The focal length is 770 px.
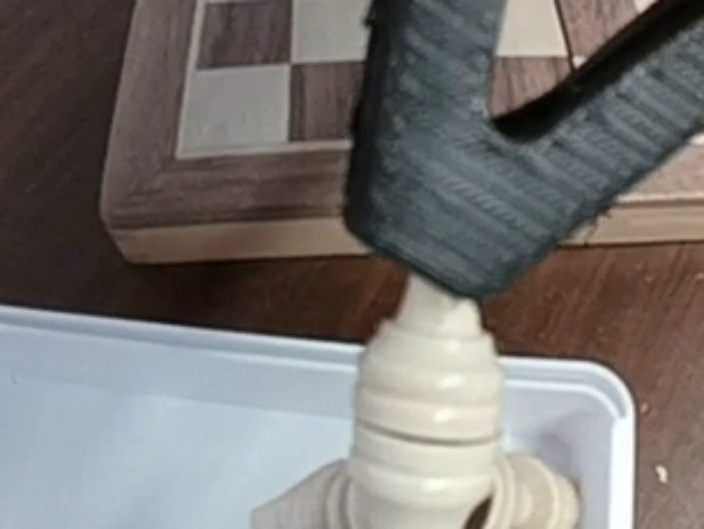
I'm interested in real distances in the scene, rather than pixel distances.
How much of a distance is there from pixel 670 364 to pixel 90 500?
16.9 cm

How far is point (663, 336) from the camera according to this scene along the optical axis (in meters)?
0.217

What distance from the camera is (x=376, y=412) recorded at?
77 mm

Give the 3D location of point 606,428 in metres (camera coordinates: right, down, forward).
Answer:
(0.058, 0.038, 0.168)

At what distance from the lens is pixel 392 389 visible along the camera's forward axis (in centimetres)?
7.6

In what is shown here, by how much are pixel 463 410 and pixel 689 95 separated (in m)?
0.037

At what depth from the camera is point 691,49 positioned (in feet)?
0.210

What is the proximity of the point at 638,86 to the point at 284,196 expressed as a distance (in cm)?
15.4

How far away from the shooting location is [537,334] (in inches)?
8.61

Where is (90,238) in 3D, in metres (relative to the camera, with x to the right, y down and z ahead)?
(-0.083, -0.008, 0.238)

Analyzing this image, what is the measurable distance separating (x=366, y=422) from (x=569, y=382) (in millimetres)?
106

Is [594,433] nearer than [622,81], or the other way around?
[622,81]

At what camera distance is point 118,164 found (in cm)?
22.1

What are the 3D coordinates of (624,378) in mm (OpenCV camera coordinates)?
(78, 33, 211)

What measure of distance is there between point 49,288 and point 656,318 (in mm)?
187

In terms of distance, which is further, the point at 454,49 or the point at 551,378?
the point at 551,378

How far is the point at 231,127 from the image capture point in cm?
22.5

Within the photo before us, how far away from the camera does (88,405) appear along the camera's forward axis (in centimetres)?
20.9

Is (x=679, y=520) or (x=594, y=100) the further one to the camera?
(x=679, y=520)

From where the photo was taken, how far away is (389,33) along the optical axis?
6.5 cm

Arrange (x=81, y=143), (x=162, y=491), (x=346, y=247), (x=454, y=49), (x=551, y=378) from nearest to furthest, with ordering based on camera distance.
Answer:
(x=454, y=49) → (x=551, y=378) → (x=162, y=491) → (x=346, y=247) → (x=81, y=143)

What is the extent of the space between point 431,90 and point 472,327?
0.96 inches

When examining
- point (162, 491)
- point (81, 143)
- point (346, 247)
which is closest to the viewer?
point (162, 491)
